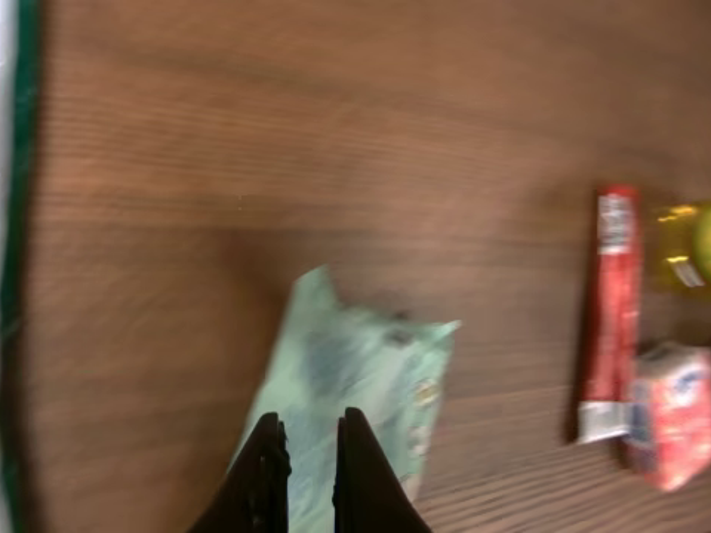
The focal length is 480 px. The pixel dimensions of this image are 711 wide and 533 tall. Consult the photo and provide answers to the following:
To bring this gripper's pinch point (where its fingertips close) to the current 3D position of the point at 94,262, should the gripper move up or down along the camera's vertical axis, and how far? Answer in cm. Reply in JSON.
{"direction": "up", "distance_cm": 3.5}

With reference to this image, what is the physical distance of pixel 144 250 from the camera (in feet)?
0.511

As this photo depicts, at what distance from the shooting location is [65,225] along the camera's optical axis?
143mm

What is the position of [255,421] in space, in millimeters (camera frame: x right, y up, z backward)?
(-36, -56, -170)

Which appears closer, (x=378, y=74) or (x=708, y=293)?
(x=378, y=74)

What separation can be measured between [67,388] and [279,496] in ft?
0.353

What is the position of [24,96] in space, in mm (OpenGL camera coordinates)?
(-95, 49, -129)

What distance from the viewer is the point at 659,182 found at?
1.027 feet

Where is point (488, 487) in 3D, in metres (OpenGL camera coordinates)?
(0.068, -0.114, -0.252)

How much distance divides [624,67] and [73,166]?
29.2cm

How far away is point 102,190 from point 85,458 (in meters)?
0.088

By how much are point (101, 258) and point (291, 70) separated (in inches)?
3.80

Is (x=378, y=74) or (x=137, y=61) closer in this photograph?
(x=137, y=61)

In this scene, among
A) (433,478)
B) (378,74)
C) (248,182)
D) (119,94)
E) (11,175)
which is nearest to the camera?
(11,175)

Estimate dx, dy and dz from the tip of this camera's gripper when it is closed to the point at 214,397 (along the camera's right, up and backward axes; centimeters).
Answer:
(-4.3, -1.4, -7.7)

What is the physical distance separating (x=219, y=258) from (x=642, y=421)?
267 millimetres

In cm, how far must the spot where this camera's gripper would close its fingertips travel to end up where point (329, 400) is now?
7.2

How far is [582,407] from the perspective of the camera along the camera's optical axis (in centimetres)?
28.8

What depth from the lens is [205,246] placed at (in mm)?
166

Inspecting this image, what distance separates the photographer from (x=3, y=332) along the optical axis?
12.7 cm

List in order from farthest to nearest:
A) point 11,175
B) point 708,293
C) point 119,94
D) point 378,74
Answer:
point 708,293, point 378,74, point 119,94, point 11,175

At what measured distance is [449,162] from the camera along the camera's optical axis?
0.223m

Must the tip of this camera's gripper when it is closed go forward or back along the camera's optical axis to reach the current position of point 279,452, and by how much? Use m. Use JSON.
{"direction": "back", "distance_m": 0.018}

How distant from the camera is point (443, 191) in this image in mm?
222

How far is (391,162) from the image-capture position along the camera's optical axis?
20.6cm

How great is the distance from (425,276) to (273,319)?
7.5 centimetres
